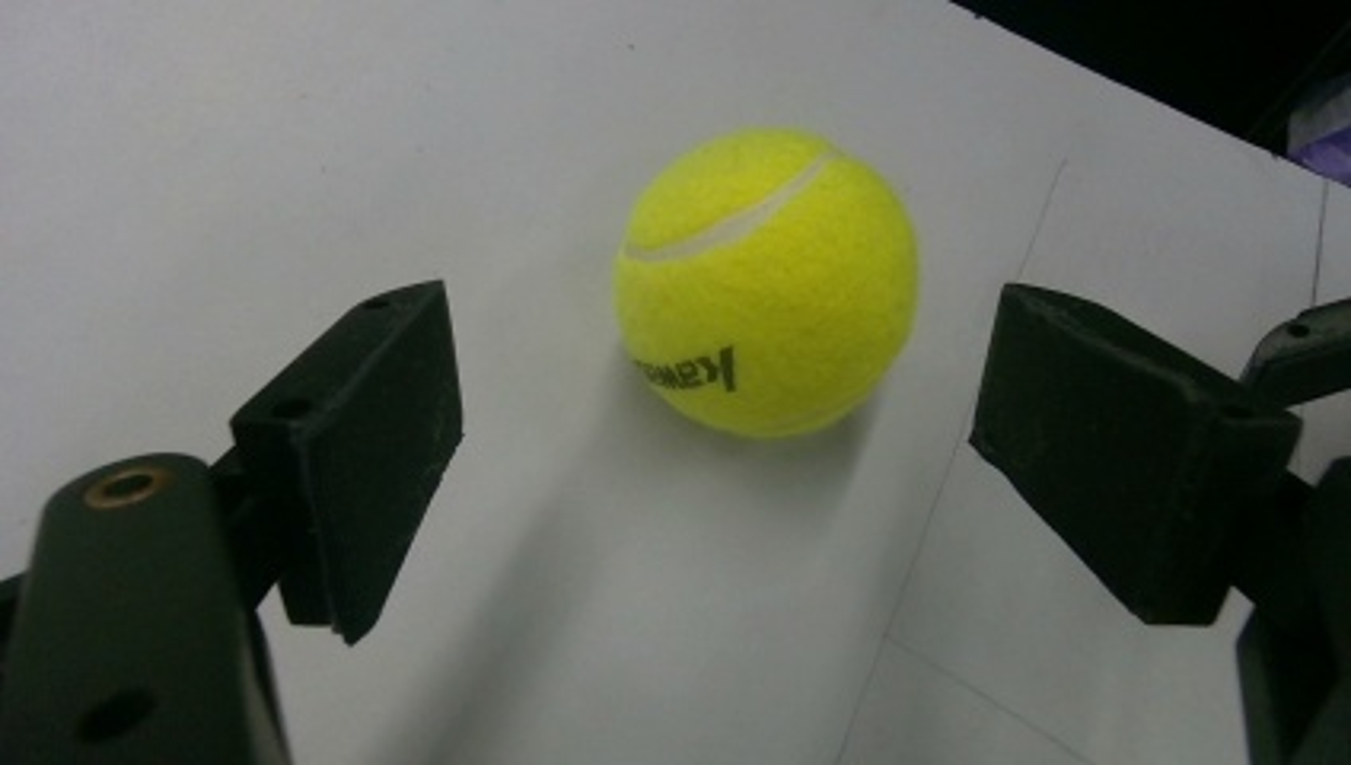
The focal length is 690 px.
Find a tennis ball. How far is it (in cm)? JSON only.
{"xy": [766, 262], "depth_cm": 12.5}
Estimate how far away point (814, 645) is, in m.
0.154
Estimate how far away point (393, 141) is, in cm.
20.1
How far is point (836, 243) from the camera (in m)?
0.127
